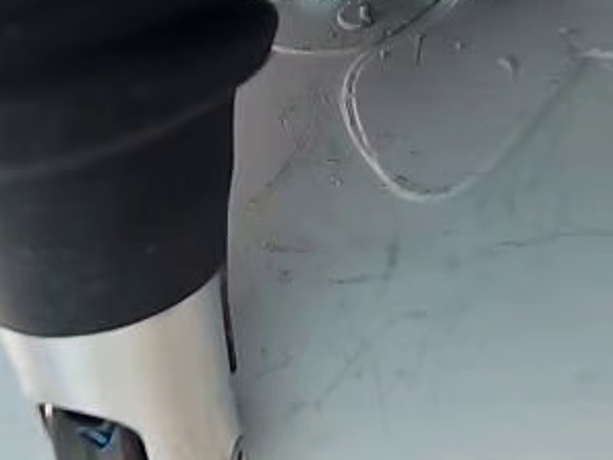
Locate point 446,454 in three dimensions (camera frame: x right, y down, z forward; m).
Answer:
(0.019, 0.032, 0.092)

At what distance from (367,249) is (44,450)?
0.057 meters

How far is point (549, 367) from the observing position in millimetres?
88

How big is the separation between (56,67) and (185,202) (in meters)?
0.017

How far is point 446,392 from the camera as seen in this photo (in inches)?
3.45

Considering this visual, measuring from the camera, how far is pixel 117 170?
0.054 m

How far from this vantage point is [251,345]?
3.32 inches

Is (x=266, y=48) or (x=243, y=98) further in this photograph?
(x=243, y=98)

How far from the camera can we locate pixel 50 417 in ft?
0.226

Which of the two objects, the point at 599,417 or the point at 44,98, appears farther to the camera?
the point at 599,417

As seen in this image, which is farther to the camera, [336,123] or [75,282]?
[336,123]

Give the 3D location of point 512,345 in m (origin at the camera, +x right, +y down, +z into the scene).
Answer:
(0.027, 0.015, 0.087)

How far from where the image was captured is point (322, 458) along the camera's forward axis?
0.294ft

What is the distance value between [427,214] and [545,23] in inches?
1.32

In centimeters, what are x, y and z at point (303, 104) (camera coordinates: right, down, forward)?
(-0.1, -1.8, 8.8)

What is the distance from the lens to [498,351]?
0.087 metres

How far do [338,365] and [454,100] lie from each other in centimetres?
4.0

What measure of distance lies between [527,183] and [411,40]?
0.083 ft

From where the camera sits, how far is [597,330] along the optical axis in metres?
0.089

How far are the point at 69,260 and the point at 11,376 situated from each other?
0.043m

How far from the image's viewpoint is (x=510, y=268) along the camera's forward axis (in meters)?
0.087
